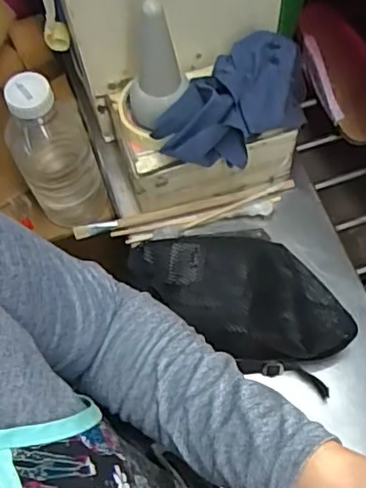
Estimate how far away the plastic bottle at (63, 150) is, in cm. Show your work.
Edges: (19, 73), (82, 225)
Actual span ≈ 20.0 cm
Span in pixels = √((82 - 19)² + (225 - 73)²) = 165 px
Focal length ≈ 590 px
Depth = focal length × actual span / span in pixels = 590 × 20.0 / 165 = 71.5 cm
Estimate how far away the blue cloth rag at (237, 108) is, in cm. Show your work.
Edges: (162, 153), (300, 53)
Actual span ≈ 18.3 cm
Span in pixels = √((300 - 162)² + (153 - 53)²) = 170 px
Depth = focal length × actual span / span in pixels = 590 × 18.3 / 170 = 63.5 cm
